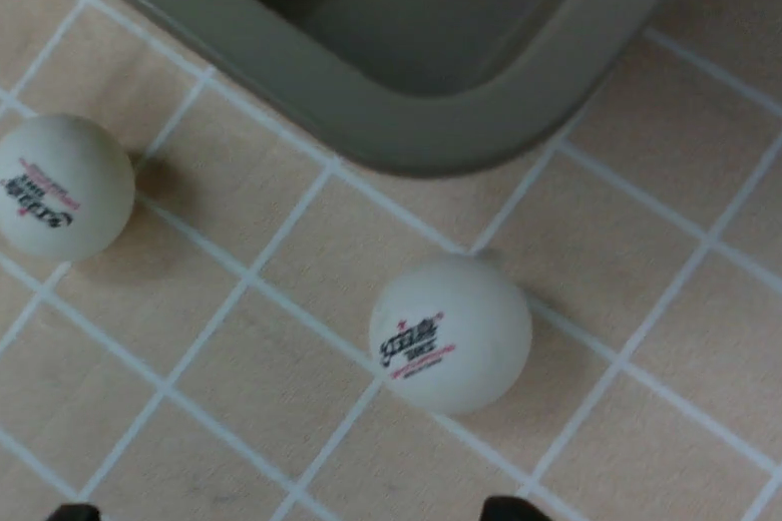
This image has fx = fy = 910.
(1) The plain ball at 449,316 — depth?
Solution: 0.213 m
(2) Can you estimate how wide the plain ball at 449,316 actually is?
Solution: 0.038 m
